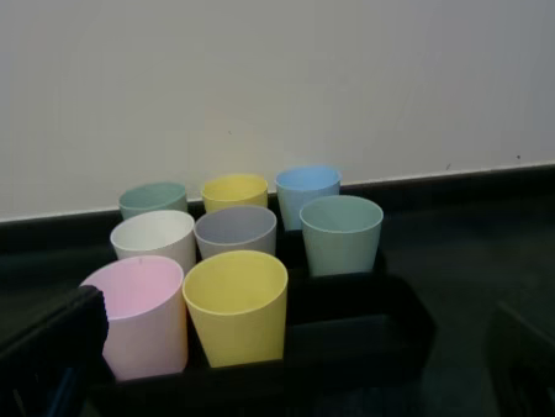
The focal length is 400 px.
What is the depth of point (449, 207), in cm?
55.8
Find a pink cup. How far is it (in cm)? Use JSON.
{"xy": [142, 316], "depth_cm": 26.2}
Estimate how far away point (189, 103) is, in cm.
47.5
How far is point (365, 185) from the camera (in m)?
0.532
